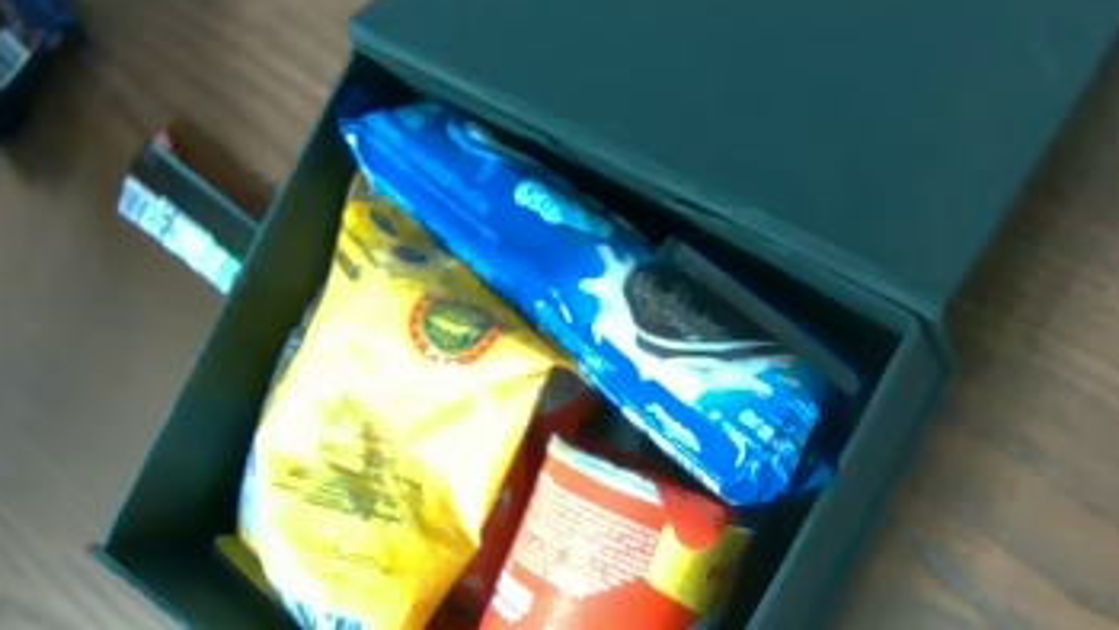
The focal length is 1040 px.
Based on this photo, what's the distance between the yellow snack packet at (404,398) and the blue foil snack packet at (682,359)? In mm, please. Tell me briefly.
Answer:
I get 85 mm.
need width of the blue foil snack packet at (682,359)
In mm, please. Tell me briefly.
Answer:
The blue foil snack packet at (682,359): about 37 mm.
